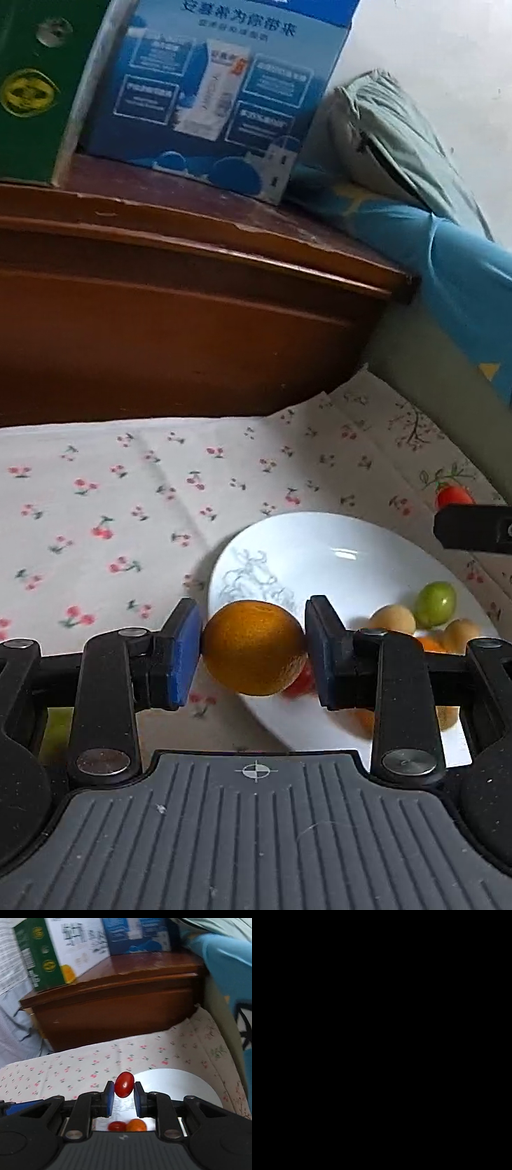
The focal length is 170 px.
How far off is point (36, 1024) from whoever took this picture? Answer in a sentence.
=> The estimated depth of point (36, 1024) from the camera is 626 millimetres.
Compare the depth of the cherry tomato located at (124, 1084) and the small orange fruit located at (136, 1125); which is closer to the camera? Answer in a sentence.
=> Of the cherry tomato located at (124, 1084) and the small orange fruit located at (136, 1125), the one in front from the camera's view is the cherry tomato.
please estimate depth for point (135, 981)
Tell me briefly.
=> The camera sees point (135, 981) at a depth of 335 millimetres.
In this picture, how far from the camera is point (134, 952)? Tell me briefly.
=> The camera sees point (134, 952) at a depth of 517 millimetres.
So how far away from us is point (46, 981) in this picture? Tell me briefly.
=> Looking through the camera, point (46, 981) is about 360 millimetres away.
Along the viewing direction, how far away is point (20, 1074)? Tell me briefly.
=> Looking through the camera, point (20, 1074) is about 406 millimetres away.
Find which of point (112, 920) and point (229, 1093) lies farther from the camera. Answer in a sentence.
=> Between point (112, 920) and point (229, 1093), the one lying at greater depth is point (112, 920).
